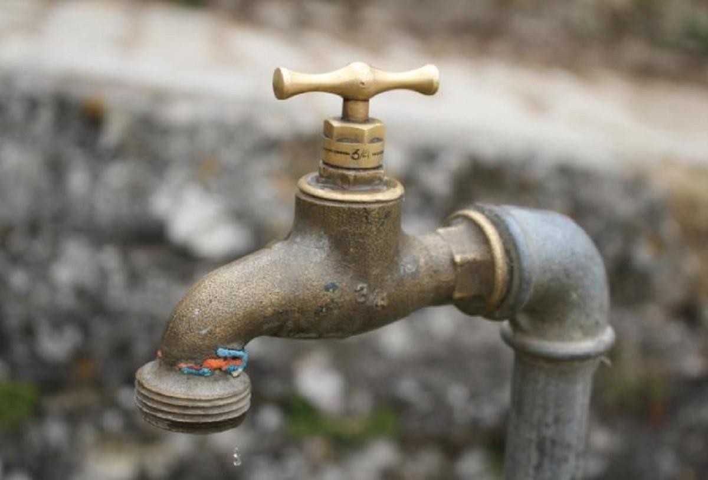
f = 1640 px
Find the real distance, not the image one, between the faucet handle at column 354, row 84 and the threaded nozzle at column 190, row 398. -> about 9.8 centimetres
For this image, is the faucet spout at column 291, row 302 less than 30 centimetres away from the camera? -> nope
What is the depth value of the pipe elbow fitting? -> about 50.1 centimetres
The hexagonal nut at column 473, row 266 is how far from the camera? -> about 49.3 centimetres
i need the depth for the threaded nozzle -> about 44.7 centimetres
